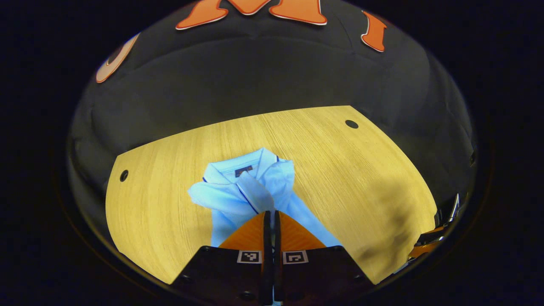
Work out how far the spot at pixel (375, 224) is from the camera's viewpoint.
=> 7.4 inches.
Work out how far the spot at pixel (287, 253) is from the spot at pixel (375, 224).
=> 10.2 inches.
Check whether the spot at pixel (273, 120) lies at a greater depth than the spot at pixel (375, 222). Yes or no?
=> Yes.
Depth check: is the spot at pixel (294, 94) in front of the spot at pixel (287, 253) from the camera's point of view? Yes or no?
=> No.
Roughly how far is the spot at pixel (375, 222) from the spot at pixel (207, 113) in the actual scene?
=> 22.1 inches.
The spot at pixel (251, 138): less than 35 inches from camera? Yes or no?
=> Yes.
